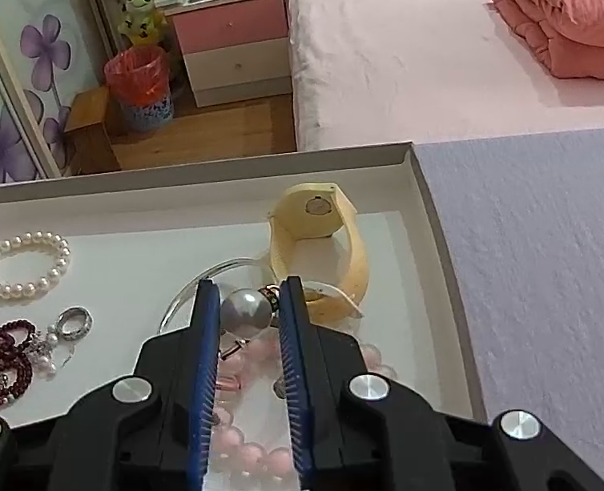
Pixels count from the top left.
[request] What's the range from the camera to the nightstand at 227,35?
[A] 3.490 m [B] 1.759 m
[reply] [B]
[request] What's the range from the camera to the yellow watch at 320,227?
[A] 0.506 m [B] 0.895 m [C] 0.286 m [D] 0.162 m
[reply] [C]
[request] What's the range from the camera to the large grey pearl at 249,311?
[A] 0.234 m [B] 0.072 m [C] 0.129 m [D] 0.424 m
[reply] [C]
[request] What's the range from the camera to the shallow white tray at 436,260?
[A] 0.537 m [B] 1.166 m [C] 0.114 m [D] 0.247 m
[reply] [D]
